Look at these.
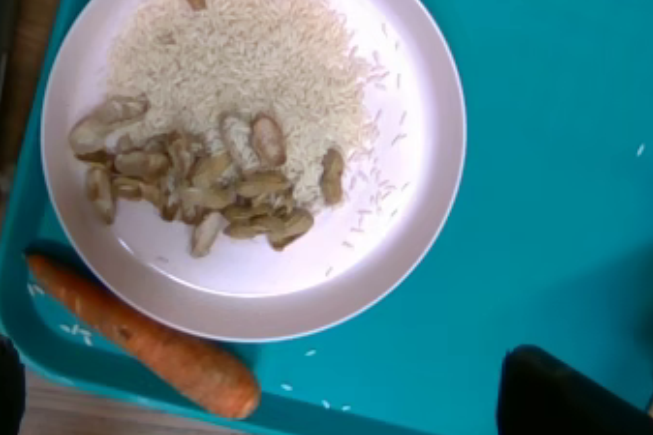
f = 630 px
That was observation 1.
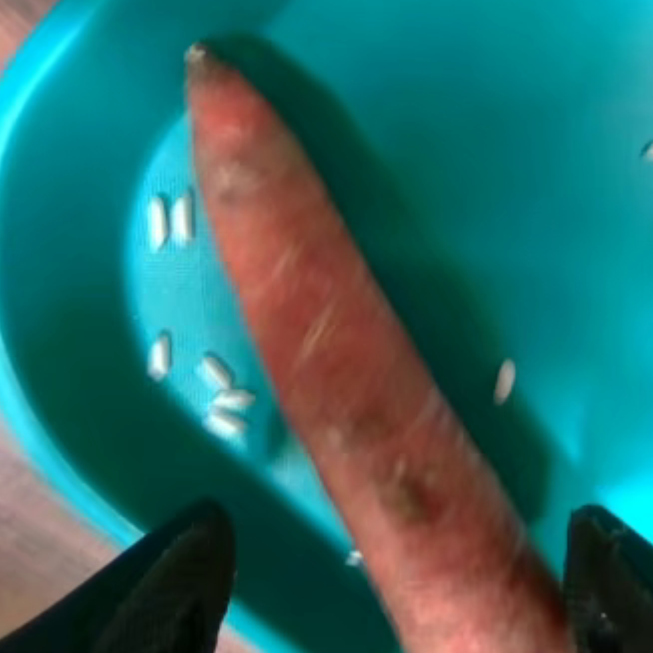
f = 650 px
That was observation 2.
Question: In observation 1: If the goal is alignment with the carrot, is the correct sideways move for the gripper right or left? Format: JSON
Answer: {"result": "left"}

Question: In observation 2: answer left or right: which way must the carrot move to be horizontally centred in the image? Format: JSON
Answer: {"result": "left"}

